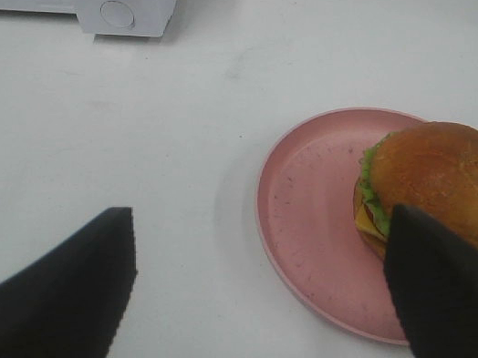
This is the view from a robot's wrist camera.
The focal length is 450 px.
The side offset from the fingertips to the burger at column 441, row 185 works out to 4.8 in right.
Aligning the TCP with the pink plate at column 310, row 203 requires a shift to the right.
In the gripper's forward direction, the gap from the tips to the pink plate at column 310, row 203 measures 9.5 in.
